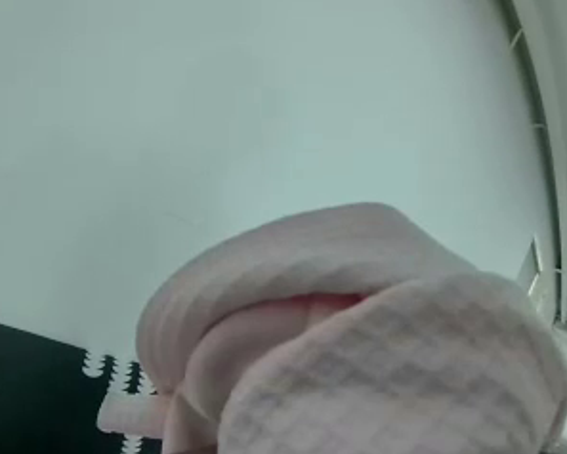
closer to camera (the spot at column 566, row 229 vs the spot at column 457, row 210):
spot at column 457, row 210
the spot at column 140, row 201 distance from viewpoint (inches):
25
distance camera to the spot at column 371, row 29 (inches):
34
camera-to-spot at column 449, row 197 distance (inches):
49
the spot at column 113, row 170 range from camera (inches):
24
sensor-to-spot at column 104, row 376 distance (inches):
23
